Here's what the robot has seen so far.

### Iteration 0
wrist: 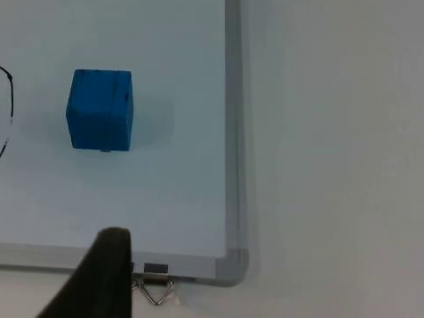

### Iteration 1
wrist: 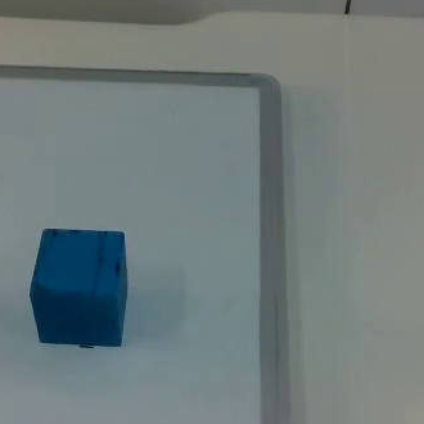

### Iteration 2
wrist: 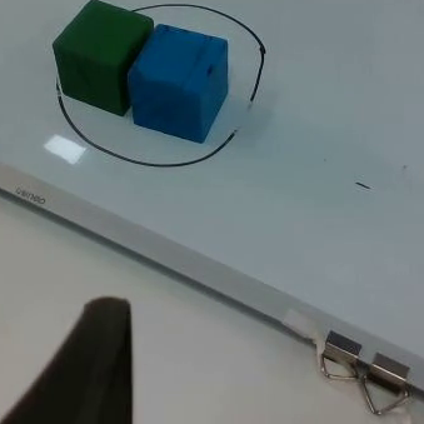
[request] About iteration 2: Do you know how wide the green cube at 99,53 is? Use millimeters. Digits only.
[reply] 54
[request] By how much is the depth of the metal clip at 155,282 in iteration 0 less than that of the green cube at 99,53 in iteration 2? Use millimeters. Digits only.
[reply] 86
